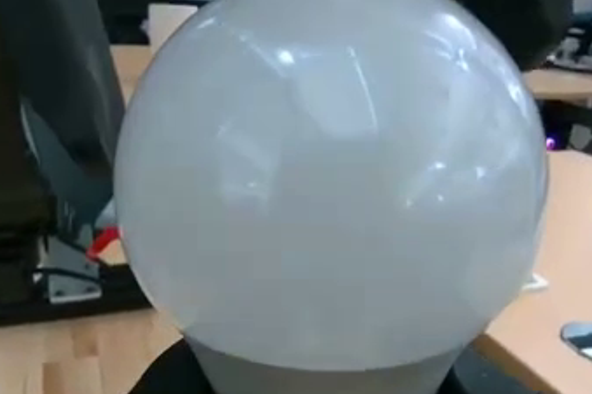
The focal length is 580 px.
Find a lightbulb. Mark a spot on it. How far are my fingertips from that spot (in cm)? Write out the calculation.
Where the fingertips would meet: at (335, 353), depth ≈ 10.9 cm
Lightbulb: at (329, 168), depth ≈ 5.9 cm
Forward = object depth - fingertip depth = 5.9 - 10.9 = -5.0 cm
Right of the fingertips ≈ -0.5 cm
Down from the fingertips ≈ -2.7 cm
Straight-line distance = √(forward² + right² + down²) = √((-5.0)² + (-0.5)² + (-2.7)²) = 5.7 cm
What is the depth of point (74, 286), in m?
0.552
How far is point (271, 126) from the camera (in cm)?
6.0
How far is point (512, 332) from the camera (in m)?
0.556
